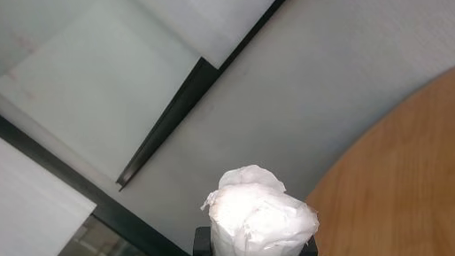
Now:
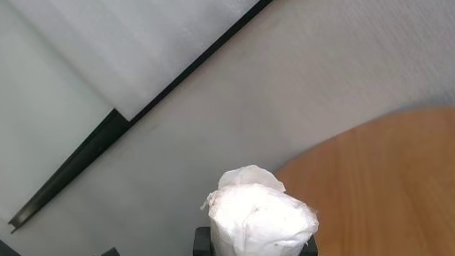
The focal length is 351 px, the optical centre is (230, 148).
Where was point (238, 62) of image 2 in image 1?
out of view
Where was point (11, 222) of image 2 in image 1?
[117, 182]
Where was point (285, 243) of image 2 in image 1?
moved
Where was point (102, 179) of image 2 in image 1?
[194, 134]
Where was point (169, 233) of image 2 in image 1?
hidden
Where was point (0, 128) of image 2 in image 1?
[96, 93]
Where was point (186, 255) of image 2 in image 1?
hidden
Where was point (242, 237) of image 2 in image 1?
moved
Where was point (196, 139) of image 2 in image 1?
[291, 81]
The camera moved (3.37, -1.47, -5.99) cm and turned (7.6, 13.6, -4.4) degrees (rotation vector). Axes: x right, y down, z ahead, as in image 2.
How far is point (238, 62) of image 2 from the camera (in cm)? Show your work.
Match in image 1: out of view, so can't triangulate
Estimated depth ≈ 58.0 cm
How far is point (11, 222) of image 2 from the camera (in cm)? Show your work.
Match in image 1: (117, 182)
Lens distortion: small
Corrected for the turn = (117, 182) rotated by (-7.6, -13.6, 4.4) degrees = (7, 223)
Disparity in x = 7 - 11 = -4 px, too small to triangulate
Estimated depth ≈ 168.8 cm
